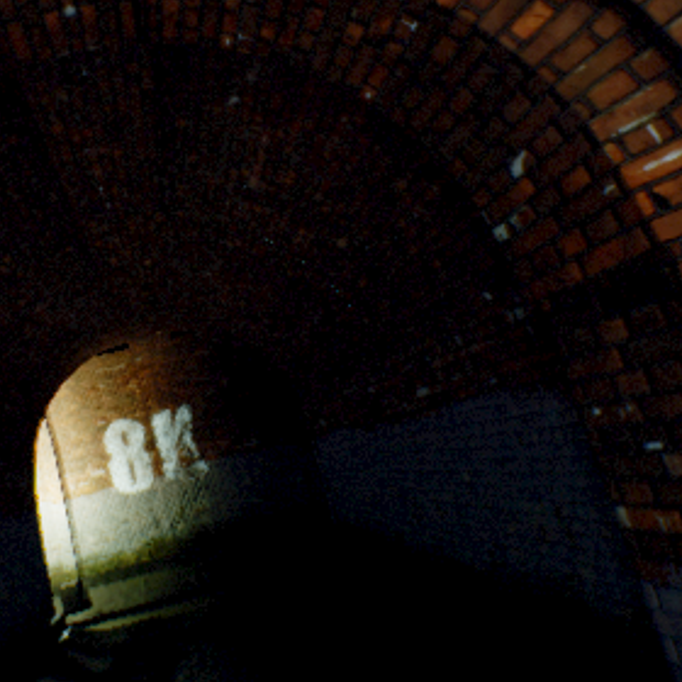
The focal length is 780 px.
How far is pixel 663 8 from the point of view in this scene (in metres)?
2.46

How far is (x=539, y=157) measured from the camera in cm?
288

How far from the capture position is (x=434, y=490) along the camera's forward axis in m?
7.75

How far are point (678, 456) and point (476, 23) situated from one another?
61.8 inches

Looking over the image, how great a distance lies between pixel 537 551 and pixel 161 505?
1220 centimetres

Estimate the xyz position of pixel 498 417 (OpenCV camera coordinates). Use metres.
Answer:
(1.03, 0.50, 5.85)

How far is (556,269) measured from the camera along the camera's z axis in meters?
3.11

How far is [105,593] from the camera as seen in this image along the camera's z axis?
1586 centimetres

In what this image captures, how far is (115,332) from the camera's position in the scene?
1297 centimetres

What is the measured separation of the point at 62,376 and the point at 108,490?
481 cm

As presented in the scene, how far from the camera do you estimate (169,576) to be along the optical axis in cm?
1618

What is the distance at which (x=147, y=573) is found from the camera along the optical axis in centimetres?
1630

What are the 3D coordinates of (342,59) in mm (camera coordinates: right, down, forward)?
(-13, -1175, 3171)

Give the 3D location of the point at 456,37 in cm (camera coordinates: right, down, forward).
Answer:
(38, -107, 273)

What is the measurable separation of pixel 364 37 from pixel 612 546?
3285 mm

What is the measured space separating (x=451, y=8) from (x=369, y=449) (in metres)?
7.51

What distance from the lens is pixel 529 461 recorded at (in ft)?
18.3
